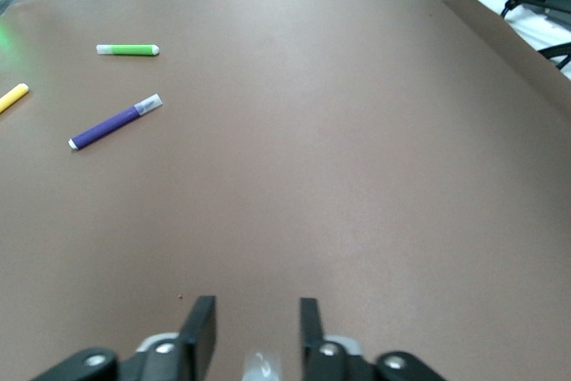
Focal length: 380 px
The blue marker is positioned to the gripper's left.
To point straight at the blue marker, the robot's hand shifts in its camera picture up.
To be level with the blue marker, the gripper must still advance 0.371 meters.
